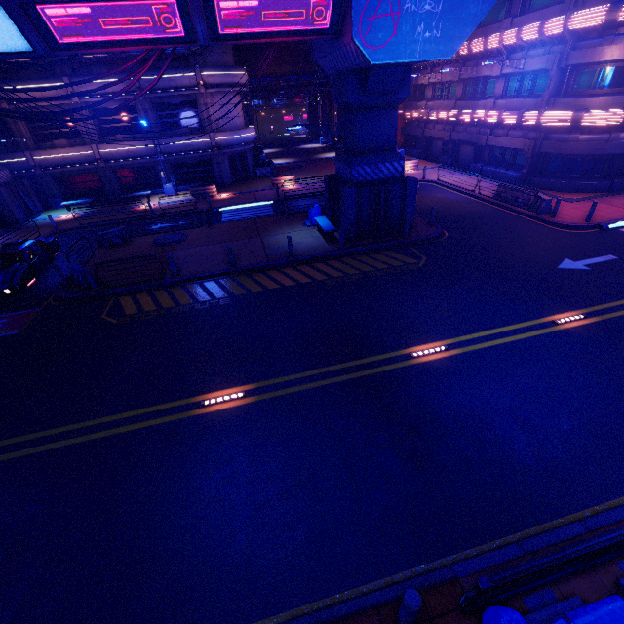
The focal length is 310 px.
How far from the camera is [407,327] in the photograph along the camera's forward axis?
10.7 m

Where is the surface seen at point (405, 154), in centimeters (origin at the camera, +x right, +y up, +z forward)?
(1142, 1932, 3828)

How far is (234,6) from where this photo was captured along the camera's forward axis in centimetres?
997

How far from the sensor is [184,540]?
19.3 feet

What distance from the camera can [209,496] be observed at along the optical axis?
6508mm

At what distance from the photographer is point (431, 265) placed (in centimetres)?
1427

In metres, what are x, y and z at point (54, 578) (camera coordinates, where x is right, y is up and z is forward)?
(-4.58, -4.73, 5.54)

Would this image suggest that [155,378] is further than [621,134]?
No

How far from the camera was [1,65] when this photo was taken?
21672 millimetres

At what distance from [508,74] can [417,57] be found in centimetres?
1807

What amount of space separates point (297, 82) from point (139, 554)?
45.5 m

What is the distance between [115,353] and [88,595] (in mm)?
7010

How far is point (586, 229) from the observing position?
16.3 m

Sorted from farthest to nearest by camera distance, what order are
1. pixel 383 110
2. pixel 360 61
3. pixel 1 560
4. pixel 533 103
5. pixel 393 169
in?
pixel 533 103
pixel 393 169
pixel 383 110
pixel 360 61
pixel 1 560

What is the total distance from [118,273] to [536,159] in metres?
28.0

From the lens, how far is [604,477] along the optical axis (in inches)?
246

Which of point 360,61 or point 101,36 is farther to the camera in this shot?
point 360,61

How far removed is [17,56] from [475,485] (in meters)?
17.7

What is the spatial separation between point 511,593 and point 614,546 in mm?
1692

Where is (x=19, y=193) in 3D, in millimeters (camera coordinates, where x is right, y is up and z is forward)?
(-23676, 9605, 25297)

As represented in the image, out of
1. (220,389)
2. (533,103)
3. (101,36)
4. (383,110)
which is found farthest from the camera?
(533,103)

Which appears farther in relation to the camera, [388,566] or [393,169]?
[393,169]

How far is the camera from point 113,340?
37.1 ft
